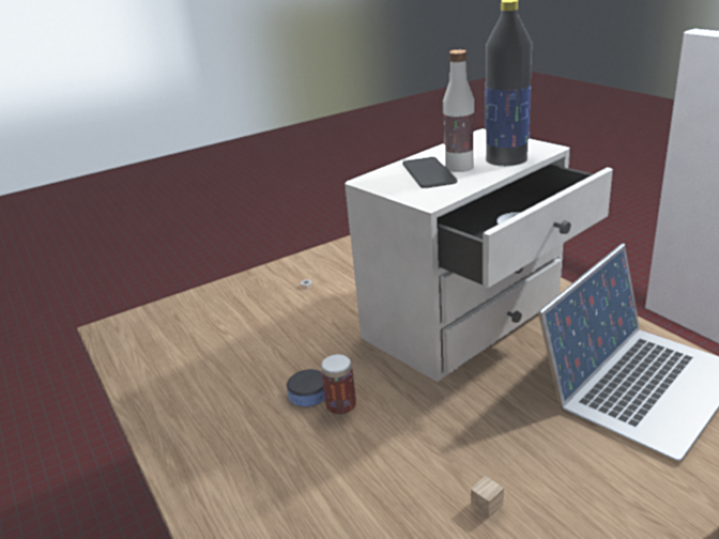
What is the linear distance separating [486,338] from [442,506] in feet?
1.410

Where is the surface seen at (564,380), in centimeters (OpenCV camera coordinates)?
(38.3, 20.7, 124.0)

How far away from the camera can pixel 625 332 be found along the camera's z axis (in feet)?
4.568

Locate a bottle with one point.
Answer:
[507, 90]

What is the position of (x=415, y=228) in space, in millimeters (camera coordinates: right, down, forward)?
(104, -76, 1229)

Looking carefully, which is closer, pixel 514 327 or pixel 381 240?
pixel 381 240

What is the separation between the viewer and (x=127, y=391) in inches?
55.96

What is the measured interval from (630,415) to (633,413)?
0.010 metres

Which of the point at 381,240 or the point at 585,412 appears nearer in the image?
the point at 585,412

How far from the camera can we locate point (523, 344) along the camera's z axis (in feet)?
4.741

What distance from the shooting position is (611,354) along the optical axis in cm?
135.7

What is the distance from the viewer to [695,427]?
1166mm

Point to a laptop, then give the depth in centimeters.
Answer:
(629, 366), 132.9 centimeters

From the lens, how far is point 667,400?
1233mm

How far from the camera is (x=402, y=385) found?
1.359 meters

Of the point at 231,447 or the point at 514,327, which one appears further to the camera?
the point at 514,327

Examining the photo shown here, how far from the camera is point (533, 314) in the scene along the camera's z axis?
4.963ft

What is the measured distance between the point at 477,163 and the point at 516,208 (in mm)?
148

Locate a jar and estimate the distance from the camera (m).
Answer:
(338, 384), 1.256 m

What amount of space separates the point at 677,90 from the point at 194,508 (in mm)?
2265
